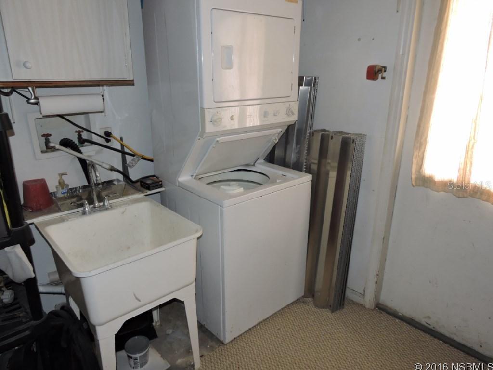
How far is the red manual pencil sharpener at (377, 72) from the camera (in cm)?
187.0
